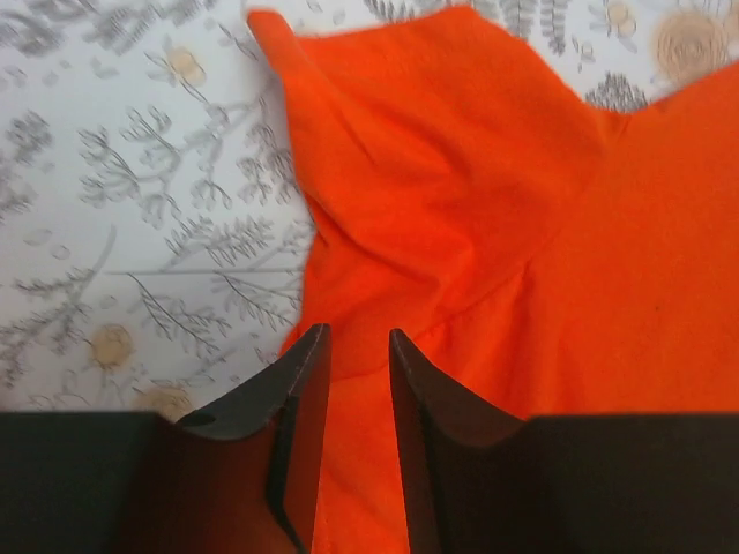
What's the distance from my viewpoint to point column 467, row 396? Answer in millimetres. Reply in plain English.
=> From the lens, point column 467, row 396 is about 88 millimetres away.
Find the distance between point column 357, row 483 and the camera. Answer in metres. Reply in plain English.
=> From where the picture was taken, point column 357, row 483 is about 0.218 metres away.
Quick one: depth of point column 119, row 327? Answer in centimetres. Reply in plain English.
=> Point column 119, row 327 appears at a camera distance of 20.7 centimetres.
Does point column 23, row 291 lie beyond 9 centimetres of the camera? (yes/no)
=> Yes.
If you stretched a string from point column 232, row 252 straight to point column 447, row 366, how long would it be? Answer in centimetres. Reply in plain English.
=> The segment joining point column 232, row 252 and point column 447, row 366 has a length of 11.7 centimetres.
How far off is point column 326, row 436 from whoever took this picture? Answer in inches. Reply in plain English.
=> The distance from the camera to point column 326, row 436 is 8.4 inches.
